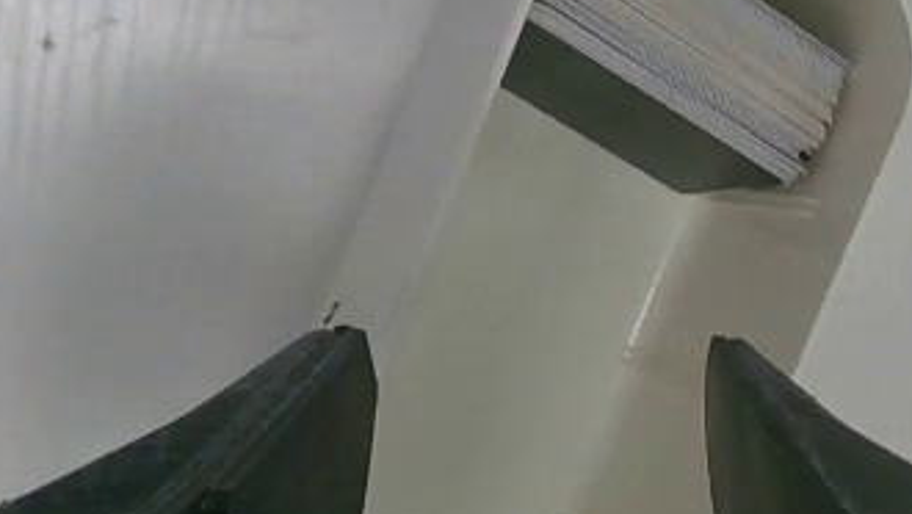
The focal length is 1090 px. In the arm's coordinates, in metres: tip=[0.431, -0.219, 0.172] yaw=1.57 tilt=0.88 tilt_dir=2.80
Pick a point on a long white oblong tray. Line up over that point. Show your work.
Long white oblong tray: pixel (540, 291)
Spot straight below the gripper: (375, 264)
Error right in the picture ≈ 0.059 m
Error up in the picture ≈ -0.015 m
Picture right, in the arm's axes = (cos(yaw), sin(yaw)) = (cos(1.57), sin(1.57)) = (0.001, 1.000)
Picture up, in the arm's axes = (-sin(yaw), cos(yaw)) = (-1.000, 0.001)
Move = error right × picture right + error up × picture up = 0.059 × (0.001, 1.000) + (-0.015) × (-1.000, 0.001) = (0.015, 0.059) m
Target = tip + move = (0.431, -0.219) + (0.015, 0.059) = (0.446, -0.160) m
Distance to move = √(0.015² + 0.059²) = 0.061 m
Lined up already (within 0.02 m)? 0.061 ≥ 0.02, so no
